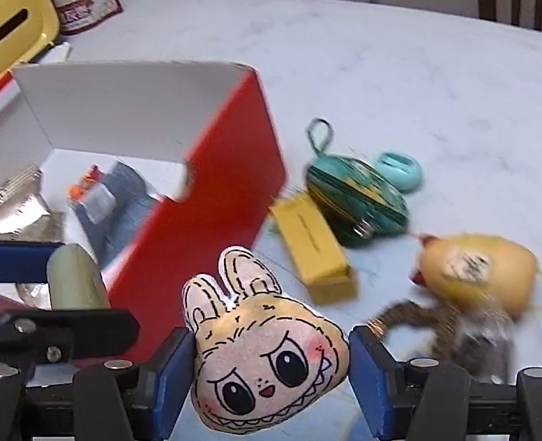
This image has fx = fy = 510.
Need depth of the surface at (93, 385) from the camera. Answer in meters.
0.086 m

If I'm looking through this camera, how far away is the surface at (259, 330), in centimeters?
13.9 cm

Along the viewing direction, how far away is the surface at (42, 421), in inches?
3.2 in

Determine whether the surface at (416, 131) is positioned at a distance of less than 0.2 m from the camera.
no

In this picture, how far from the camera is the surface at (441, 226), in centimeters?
36.2 cm

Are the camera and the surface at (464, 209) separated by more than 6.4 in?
yes

